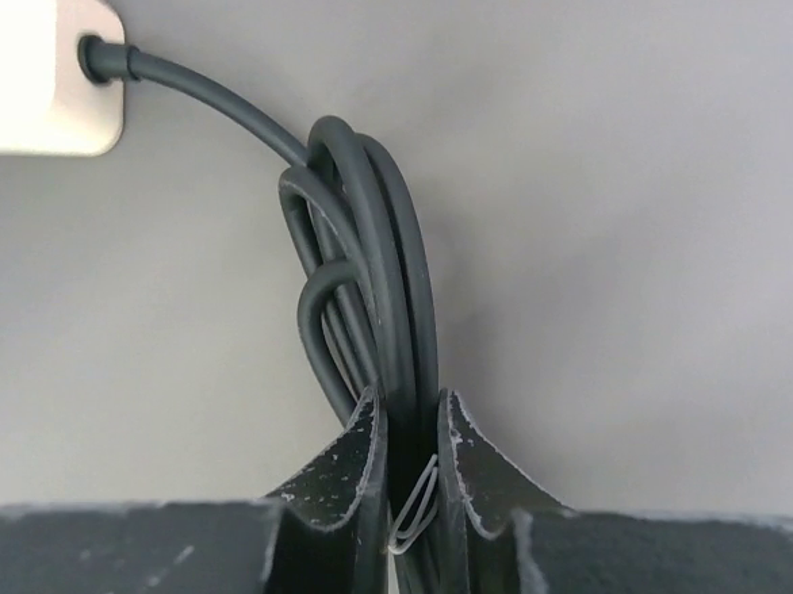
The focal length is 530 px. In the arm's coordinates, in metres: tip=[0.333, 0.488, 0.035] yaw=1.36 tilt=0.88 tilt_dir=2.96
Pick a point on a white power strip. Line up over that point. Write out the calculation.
White power strip: at (56, 114)
Spot straight below the gripper: (421, 394)
Error right in the picture ≈ -0.098 m
Error up in the picture ≈ 0.077 m
Picture right, in the arm's axes = (cos(yaw), sin(yaw)) = (cos(1.36), sin(1.36)) = (0.209, 0.978)
Picture up, in the arm's axes = (-sin(yaw), cos(yaw)) = (-0.978, 0.209)
Move = error right × picture right + error up × picture up = -0.098 × (0.209, 0.978) + 0.077 × (-0.978, 0.209) = (-0.096, -0.080) m
Target = tip + move = (0.333, 0.488) + (-0.096, -0.080) = (0.237, 0.408) m
Length of the move = √((-0.096)² + (-0.080)²) = 0.125 m
Lined up before the move (within 0.02 m)? 0.125 ≥ 0.02, so no
